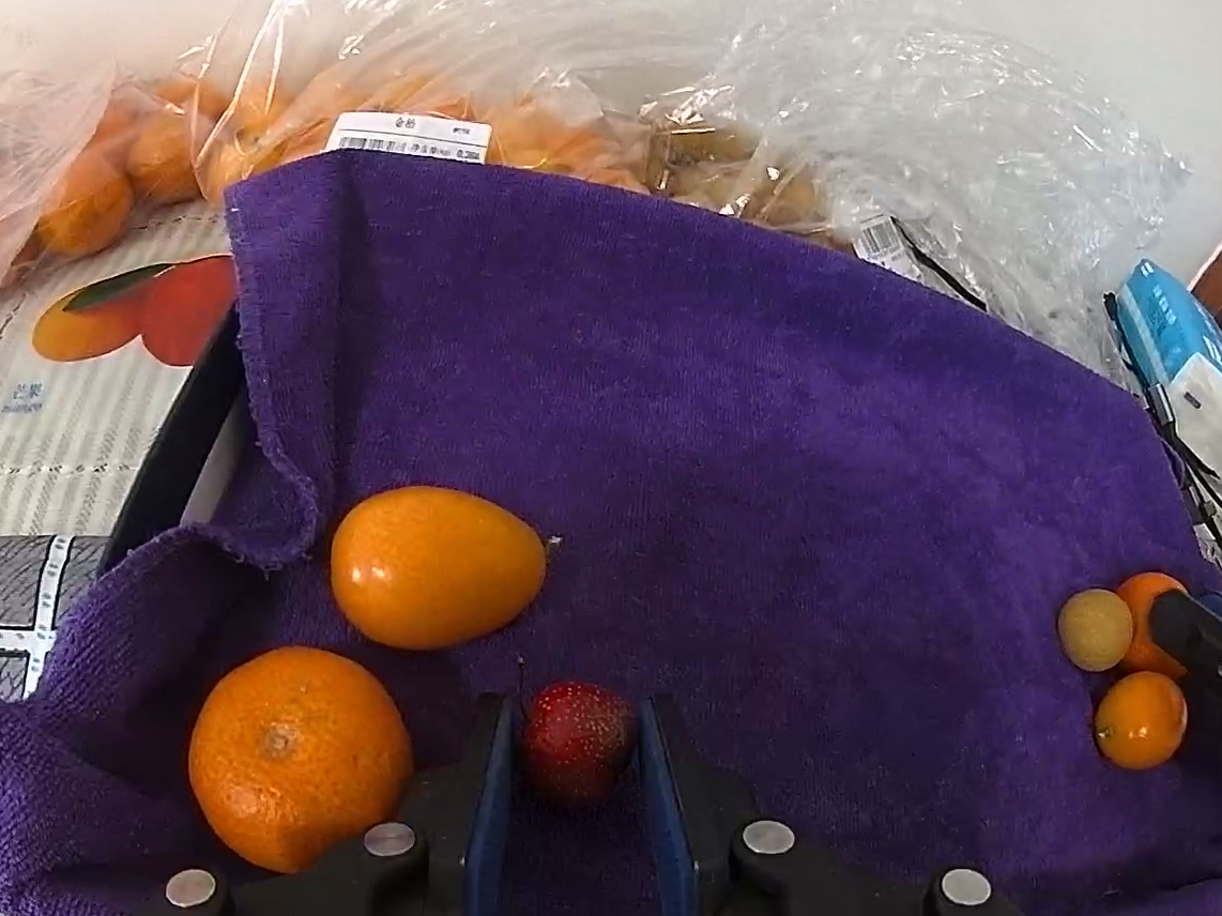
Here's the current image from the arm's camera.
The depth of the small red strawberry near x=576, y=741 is eleven centimetres.
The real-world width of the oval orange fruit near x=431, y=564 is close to four centimetres.
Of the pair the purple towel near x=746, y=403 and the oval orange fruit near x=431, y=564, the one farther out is the purple towel.
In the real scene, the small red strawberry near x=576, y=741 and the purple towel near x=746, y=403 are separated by twelve centimetres, point to point.
